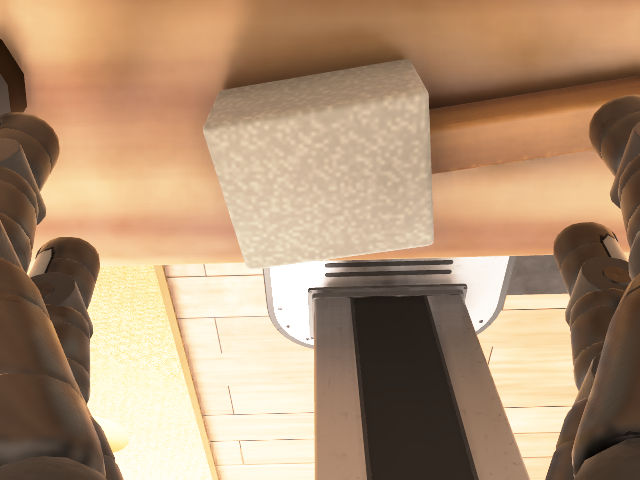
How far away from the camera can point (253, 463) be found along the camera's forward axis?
171.4 centimetres

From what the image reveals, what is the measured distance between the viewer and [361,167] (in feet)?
0.452

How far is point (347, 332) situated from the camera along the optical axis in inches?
33.26

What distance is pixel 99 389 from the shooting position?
144.7cm

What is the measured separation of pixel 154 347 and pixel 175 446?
467mm

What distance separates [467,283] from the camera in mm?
925

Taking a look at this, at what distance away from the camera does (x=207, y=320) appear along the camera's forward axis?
131.7cm

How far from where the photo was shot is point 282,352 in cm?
139.3

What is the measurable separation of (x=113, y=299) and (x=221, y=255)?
116.6 centimetres

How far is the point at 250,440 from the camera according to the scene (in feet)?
5.366

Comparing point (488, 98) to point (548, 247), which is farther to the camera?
point (548, 247)

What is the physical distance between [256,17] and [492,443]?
0.676 meters

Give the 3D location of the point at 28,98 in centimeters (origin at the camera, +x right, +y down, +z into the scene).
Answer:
(-9.1, -4.4, 15.6)

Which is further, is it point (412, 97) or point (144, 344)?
point (144, 344)

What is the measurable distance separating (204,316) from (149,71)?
121.1cm

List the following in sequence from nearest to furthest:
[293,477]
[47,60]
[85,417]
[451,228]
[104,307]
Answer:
1. [85,417]
2. [47,60]
3. [451,228]
4. [104,307]
5. [293,477]

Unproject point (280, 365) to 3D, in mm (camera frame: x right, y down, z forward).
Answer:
(-113, 359, 1424)

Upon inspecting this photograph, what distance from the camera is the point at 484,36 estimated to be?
147 millimetres

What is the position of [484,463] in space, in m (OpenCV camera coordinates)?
(0.214, 0.291, 0.649)

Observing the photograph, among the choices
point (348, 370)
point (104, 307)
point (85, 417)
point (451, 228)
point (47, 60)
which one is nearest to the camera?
point (85, 417)

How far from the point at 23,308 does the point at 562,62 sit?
155mm

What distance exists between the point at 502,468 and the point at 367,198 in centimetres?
62.6

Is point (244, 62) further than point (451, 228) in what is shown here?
No
